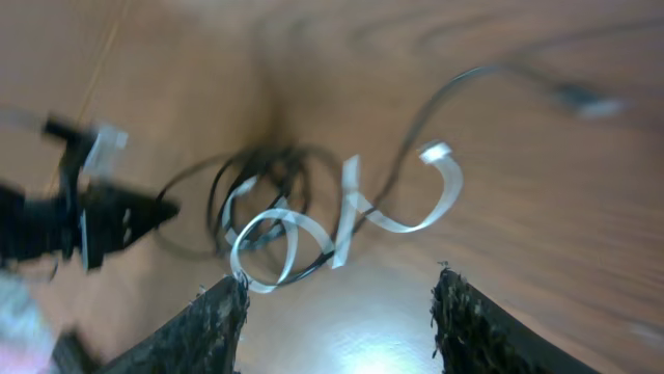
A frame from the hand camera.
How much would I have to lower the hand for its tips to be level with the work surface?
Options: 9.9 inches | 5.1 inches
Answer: 9.9 inches
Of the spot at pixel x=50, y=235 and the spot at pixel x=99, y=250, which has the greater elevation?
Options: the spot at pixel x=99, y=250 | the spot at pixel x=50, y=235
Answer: the spot at pixel x=50, y=235
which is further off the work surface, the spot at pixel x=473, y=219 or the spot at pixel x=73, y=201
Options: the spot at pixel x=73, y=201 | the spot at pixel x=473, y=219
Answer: the spot at pixel x=73, y=201
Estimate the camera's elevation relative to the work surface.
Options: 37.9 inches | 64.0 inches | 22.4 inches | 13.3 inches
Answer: 13.3 inches
